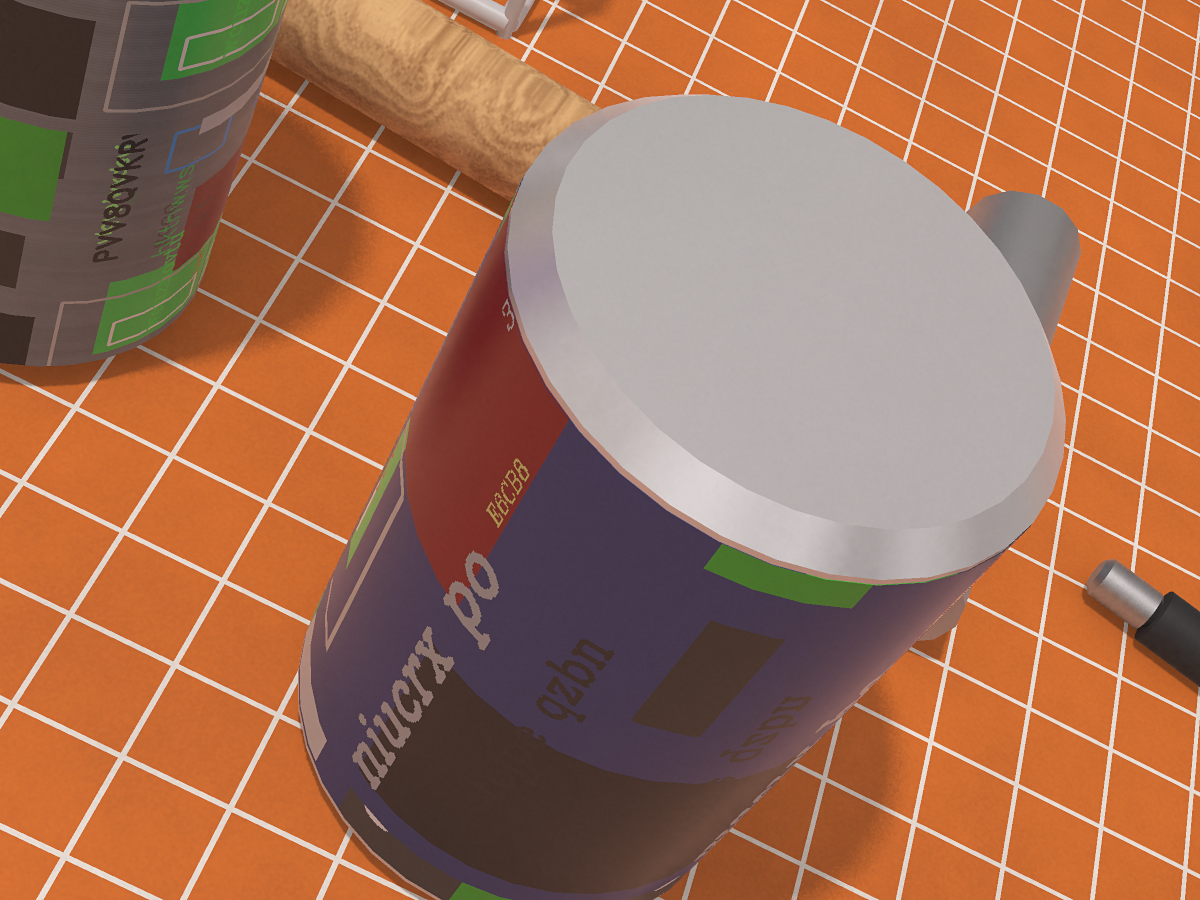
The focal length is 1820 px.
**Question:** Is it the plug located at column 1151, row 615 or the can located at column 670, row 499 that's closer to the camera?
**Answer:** The can.

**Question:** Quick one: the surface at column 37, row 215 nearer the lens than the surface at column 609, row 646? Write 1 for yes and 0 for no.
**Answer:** 0

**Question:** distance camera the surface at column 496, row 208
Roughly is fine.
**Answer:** 37 centimetres.

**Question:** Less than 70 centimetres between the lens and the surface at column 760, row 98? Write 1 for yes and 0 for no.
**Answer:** 1

